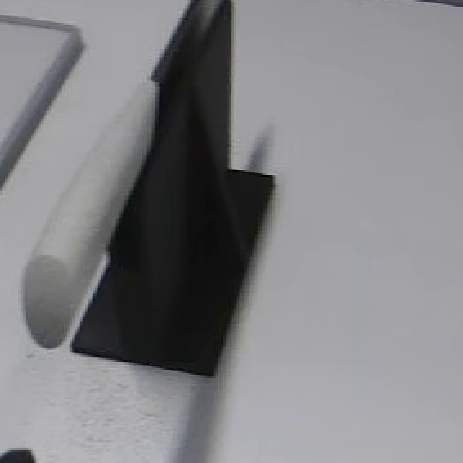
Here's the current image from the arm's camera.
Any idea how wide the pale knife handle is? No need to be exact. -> 2 centimeters.
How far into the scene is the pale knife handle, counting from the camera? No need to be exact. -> 27 centimeters.
